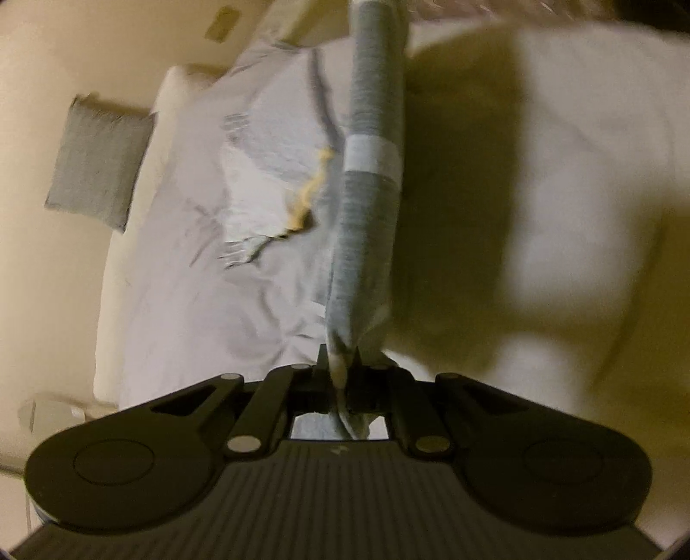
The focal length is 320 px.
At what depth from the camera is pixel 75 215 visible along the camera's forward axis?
35.74 inches

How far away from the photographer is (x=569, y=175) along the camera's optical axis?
0.161 m

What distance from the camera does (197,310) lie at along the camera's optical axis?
1.660 feet

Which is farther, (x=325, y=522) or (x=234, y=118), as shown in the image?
(x=234, y=118)

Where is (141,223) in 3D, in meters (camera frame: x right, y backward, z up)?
(-0.687, -0.948, 0.190)

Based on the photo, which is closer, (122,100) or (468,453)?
(468,453)

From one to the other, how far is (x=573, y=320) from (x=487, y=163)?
126 mm

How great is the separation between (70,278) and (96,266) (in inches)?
5.46

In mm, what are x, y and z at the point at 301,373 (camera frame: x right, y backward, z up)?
(-13, -104, -31)

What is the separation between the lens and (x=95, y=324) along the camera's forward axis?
3.634ft

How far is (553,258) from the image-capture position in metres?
0.171

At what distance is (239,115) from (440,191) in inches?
18.64

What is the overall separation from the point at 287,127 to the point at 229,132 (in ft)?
0.759

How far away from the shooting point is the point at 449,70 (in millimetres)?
240

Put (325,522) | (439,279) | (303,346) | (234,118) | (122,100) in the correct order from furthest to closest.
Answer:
(122,100) → (234,118) → (303,346) → (439,279) → (325,522)

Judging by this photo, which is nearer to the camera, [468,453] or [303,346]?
[468,453]

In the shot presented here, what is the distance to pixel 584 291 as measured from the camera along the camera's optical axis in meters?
0.154

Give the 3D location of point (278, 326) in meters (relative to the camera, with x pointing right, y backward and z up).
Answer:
(-0.083, -0.417, -0.062)

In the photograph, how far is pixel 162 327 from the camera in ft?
2.012

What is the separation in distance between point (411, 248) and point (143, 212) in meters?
1.026

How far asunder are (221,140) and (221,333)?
38.9cm

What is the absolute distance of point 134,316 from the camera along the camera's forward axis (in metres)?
0.859

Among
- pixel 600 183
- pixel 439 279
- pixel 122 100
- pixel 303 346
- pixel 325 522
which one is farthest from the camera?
pixel 122 100
